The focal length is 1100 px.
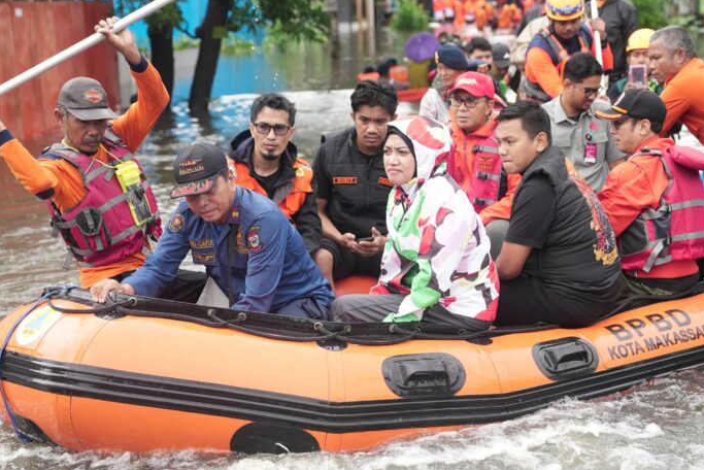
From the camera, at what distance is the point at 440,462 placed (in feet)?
16.3

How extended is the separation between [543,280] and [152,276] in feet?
6.41

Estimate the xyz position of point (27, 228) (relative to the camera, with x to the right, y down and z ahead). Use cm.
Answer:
(-301, -6, 1033)

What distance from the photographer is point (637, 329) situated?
5.74m

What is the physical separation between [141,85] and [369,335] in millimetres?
1979

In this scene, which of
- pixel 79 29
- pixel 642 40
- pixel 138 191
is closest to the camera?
pixel 138 191

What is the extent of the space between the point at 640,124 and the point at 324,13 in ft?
41.2

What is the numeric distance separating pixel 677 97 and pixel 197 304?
3344mm

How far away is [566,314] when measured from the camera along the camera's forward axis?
5564 millimetres

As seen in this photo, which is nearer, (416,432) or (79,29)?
(416,432)

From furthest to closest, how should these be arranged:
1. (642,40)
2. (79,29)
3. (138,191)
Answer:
(79,29)
(642,40)
(138,191)

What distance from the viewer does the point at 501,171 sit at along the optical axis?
6.49m

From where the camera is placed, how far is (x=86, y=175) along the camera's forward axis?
565 centimetres

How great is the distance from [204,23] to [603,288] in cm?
1317

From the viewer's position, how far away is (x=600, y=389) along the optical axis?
18.2 feet

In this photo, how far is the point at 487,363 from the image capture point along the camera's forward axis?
17.2 feet

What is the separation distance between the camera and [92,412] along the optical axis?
194 inches

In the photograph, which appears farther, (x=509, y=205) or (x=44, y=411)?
(x=509, y=205)

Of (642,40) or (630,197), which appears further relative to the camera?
(642,40)

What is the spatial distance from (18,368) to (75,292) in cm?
51

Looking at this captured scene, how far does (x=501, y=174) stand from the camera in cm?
650

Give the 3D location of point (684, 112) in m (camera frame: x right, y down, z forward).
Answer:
(2.09, -0.77, 6.84)

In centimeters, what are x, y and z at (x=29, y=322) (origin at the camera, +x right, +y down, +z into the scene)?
(-151, 41, 518)
